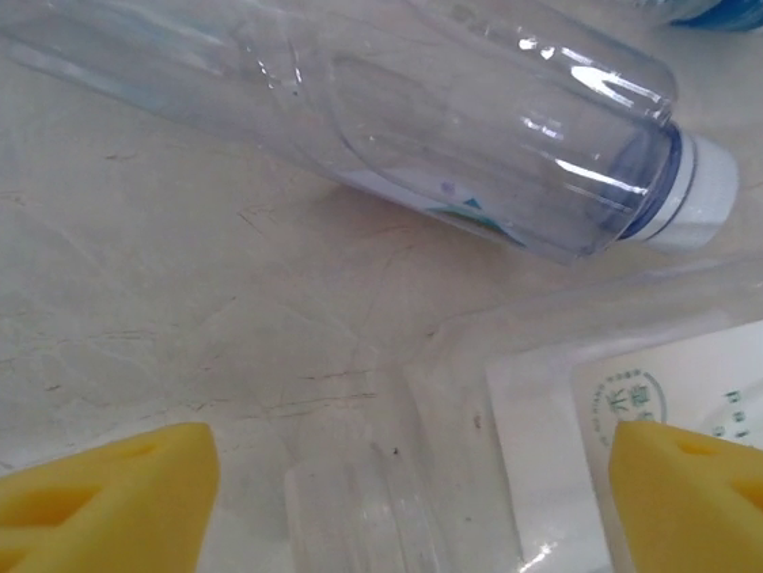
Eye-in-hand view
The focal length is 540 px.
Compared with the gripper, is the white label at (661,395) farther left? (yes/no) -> No.
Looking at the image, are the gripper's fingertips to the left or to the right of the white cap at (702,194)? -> left
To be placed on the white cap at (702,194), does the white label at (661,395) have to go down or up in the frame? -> up
